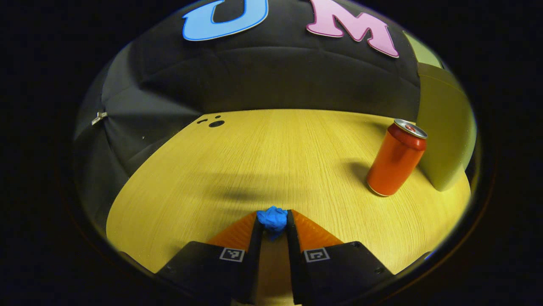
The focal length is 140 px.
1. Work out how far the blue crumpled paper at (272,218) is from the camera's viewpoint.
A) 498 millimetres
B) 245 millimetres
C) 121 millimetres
C) 121 millimetres
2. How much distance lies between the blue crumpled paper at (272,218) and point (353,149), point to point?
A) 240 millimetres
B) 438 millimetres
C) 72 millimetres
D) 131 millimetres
A) 240 millimetres
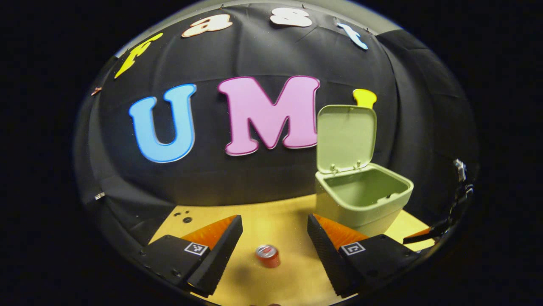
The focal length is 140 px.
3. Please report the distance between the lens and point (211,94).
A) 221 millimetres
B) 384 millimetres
B) 384 millimetres
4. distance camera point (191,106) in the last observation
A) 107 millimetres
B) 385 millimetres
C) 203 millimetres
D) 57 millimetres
B) 385 millimetres
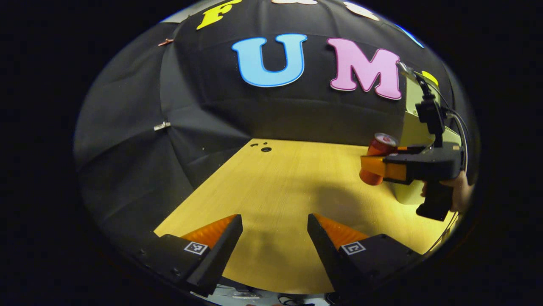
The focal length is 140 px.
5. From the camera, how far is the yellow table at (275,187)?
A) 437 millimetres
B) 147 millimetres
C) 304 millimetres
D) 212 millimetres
A) 437 millimetres
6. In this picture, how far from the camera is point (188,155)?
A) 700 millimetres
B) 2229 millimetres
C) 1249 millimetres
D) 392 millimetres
A) 700 millimetres
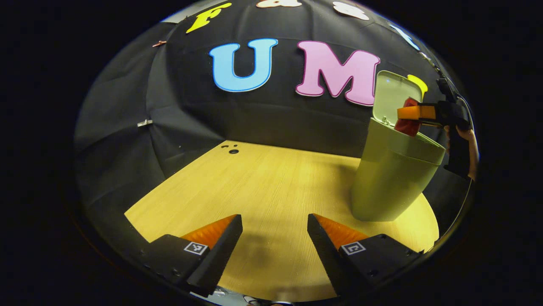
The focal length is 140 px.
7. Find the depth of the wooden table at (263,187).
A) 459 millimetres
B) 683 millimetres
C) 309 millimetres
A) 459 millimetres
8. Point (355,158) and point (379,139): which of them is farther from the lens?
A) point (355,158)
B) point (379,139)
A) point (355,158)
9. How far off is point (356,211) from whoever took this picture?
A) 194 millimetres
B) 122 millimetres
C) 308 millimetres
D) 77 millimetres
C) 308 millimetres
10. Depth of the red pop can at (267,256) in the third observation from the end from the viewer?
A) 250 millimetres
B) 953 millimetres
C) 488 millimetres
A) 250 millimetres
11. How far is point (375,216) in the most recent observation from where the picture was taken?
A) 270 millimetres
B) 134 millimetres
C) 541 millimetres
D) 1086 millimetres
A) 270 millimetres
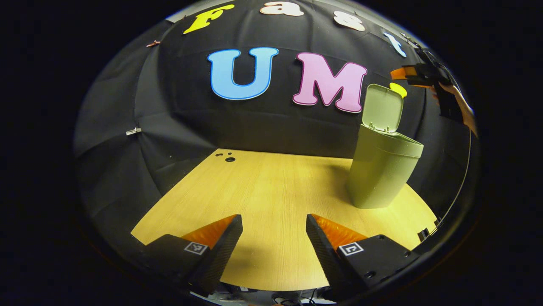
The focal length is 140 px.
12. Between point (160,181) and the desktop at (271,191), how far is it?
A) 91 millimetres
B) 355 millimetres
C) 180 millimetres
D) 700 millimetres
D) 700 millimetres
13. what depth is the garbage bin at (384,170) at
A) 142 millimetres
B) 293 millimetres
B) 293 millimetres
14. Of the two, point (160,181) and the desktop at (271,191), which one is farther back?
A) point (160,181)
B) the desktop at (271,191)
A) point (160,181)
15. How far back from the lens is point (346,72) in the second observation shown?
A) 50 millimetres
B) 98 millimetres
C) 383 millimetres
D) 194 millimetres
C) 383 millimetres
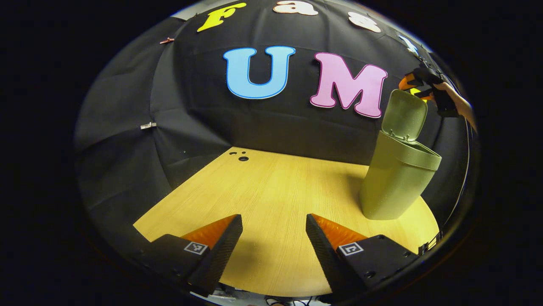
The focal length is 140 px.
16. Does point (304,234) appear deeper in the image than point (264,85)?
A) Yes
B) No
B) No
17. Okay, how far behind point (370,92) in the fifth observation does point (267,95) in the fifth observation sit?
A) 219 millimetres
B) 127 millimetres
A) 219 millimetres
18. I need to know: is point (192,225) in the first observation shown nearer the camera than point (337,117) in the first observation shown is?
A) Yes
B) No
A) Yes
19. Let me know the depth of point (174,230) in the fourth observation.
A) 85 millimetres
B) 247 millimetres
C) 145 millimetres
B) 247 millimetres
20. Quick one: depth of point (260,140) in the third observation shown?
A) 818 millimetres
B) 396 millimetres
A) 818 millimetres
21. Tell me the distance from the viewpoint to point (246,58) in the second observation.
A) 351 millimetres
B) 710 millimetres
A) 351 millimetres
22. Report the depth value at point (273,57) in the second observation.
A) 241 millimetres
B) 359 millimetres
B) 359 millimetres
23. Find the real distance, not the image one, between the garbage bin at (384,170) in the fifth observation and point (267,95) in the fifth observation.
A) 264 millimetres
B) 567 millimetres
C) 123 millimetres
B) 567 millimetres
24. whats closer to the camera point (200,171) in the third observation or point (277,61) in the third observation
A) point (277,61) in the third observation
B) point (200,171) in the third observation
A) point (277,61) in the third observation
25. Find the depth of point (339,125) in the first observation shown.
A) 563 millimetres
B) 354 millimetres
B) 354 millimetres
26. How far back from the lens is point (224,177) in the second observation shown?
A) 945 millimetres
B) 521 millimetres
B) 521 millimetres
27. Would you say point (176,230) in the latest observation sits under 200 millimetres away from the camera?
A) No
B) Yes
A) No
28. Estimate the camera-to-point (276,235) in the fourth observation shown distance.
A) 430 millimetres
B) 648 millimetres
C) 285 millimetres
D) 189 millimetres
C) 285 millimetres
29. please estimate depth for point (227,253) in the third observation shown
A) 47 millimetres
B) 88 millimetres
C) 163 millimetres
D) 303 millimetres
B) 88 millimetres
